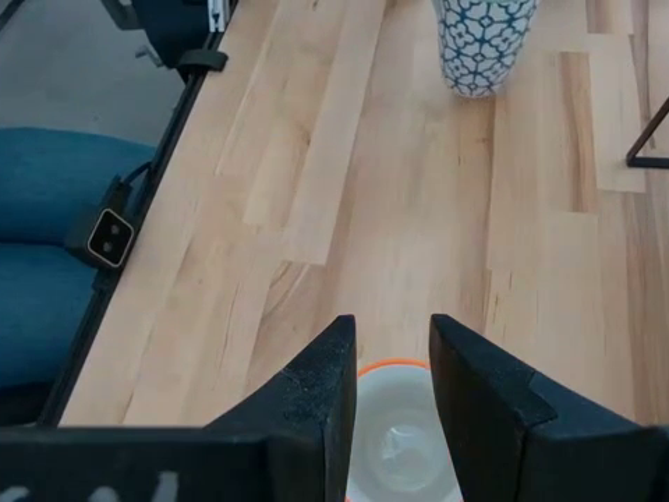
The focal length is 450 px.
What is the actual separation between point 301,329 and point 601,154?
324mm

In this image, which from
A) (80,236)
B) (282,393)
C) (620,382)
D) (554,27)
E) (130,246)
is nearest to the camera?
(282,393)

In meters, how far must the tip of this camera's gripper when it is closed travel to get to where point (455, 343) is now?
0.024

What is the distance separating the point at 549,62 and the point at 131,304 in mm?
491

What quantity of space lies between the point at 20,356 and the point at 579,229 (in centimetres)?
63.6

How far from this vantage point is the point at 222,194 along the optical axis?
46.0 centimetres

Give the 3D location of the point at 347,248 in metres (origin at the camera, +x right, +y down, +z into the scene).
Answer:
(0.012, -0.002, 0.410)

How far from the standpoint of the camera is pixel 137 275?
1.414 ft

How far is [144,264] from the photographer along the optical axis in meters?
0.436

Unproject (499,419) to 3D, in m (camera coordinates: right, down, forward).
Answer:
(0.025, 0.025, 0.065)

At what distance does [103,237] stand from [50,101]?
1788 mm

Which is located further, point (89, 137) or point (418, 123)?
point (89, 137)

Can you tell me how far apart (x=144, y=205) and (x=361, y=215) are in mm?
222

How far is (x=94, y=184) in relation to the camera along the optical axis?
24.93 inches

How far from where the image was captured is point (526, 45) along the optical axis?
48.9cm

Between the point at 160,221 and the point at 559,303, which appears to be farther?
the point at 160,221

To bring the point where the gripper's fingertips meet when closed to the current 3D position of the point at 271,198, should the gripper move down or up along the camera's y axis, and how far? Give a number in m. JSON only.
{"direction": "up", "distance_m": 0.071}

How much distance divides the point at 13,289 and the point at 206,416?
0.369 metres

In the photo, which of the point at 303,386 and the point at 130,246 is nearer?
the point at 303,386

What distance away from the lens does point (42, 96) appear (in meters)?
1.847

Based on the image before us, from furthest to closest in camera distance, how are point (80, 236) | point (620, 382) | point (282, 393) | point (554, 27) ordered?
point (554, 27), point (80, 236), point (620, 382), point (282, 393)

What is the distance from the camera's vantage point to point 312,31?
551 millimetres

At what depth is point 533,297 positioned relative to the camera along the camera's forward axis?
363 millimetres

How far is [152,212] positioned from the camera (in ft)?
1.518

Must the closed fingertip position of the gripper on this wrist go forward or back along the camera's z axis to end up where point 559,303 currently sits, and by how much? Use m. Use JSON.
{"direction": "forward", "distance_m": 0.249}

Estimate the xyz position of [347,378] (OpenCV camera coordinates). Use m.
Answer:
(0.002, 0.023, 0.080)

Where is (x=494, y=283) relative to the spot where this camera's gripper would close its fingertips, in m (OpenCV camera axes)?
(0.119, 0.008, 0.265)
